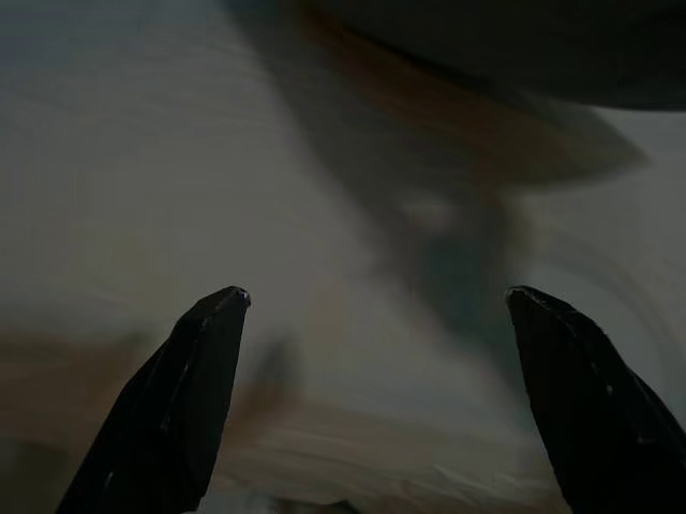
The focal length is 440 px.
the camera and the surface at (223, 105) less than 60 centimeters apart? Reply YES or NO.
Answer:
YES
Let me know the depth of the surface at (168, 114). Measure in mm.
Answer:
290 millimeters
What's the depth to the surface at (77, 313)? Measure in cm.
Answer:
20.2 centimeters
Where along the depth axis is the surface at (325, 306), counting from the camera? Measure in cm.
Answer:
22.7 centimeters
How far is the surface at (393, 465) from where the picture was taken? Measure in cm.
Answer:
22.9 centimeters
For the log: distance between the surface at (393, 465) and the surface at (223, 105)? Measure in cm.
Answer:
25.4 centimeters
